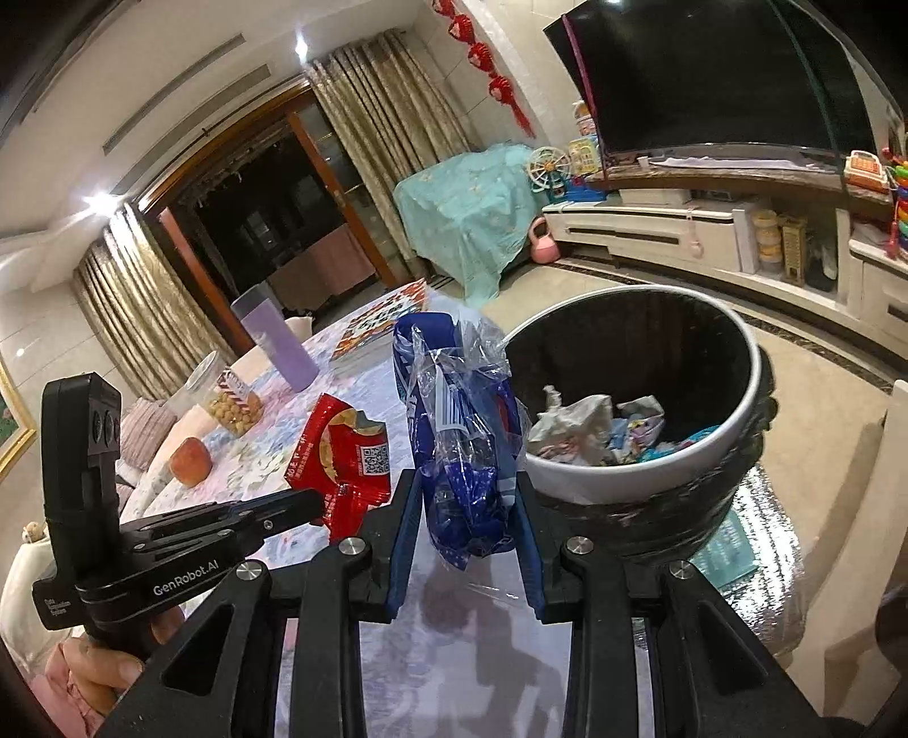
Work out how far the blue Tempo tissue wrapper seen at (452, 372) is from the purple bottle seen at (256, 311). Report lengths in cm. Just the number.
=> 49.8
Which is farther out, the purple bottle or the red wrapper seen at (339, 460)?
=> purple bottle
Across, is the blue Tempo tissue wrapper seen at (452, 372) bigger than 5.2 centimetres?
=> no
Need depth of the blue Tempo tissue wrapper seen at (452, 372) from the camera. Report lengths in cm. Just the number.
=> 12.3
